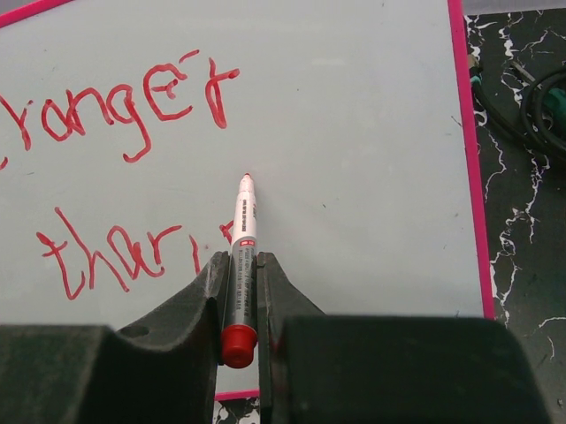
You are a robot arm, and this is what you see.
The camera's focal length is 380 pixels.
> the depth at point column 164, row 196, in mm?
236 millimeters.
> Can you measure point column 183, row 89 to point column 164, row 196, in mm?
66 millimeters.
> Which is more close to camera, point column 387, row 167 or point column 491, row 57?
Point column 387, row 167.
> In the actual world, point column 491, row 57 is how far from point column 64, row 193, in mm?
450 millimeters.
